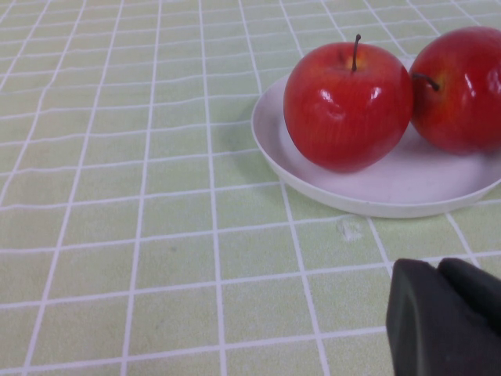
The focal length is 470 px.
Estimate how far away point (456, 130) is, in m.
0.285
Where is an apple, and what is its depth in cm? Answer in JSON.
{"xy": [348, 93], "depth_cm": 27.6}
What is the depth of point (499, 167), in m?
0.305
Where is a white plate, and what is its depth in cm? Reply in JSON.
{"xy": [419, 180], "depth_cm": 31.1}
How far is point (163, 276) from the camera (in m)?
0.268
